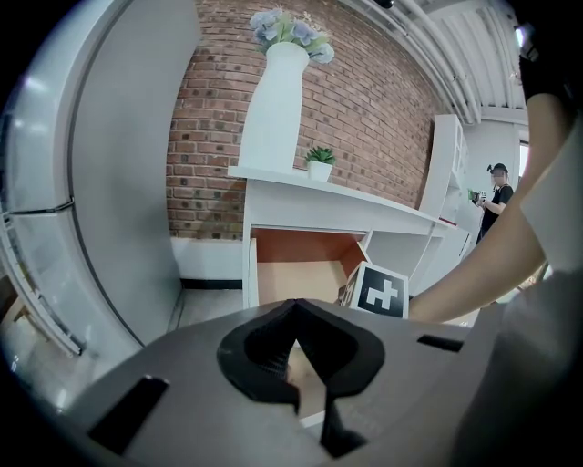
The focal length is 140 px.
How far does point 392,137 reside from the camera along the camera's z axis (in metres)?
0.86

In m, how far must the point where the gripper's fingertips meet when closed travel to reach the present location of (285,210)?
0.17

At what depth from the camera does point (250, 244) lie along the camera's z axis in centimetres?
26.1

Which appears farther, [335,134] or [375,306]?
[335,134]

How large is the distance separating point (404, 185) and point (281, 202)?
147.2 cm

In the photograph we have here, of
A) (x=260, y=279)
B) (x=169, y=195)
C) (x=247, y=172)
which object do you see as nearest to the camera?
(x=247, y=172)

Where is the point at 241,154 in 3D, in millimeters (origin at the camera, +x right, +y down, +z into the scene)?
(-79, -120, 189)

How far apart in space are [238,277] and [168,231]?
1.663 ft

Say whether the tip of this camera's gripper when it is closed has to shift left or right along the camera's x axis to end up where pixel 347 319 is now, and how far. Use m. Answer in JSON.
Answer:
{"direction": "right", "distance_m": 0.024}

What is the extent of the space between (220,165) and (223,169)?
2.4 cm

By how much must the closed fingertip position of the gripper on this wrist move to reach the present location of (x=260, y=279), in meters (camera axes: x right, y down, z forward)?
(-0.087, 0.059, 0.205)

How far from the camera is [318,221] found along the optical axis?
0.911 feet

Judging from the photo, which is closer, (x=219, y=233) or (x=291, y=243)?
(x=291, y=243)

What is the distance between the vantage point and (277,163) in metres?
0.19

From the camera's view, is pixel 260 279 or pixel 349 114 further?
pixel 349 114

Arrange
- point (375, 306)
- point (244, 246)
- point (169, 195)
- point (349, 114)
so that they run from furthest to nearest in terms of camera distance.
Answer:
1. point (349, 114)
2. point (169, 195)
3. point (244, 246)
4. point (375, 306)

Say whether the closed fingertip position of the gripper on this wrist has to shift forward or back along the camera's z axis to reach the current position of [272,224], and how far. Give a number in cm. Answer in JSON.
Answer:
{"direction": "forward", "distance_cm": 14.4}

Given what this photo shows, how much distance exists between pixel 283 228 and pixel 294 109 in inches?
8.27

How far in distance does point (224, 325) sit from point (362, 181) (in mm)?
1108

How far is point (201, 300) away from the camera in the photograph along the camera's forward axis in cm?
72.9

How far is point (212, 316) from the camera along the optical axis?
66.6cm

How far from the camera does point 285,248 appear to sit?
0.33 m

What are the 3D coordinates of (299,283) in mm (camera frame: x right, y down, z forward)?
(16, 132, 346)

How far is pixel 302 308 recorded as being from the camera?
9.1 centimetres

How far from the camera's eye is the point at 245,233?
0.24 meters

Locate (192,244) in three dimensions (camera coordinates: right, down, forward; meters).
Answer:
(-0.586, 0.072, 0.699)

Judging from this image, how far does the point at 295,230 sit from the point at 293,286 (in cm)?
15.1
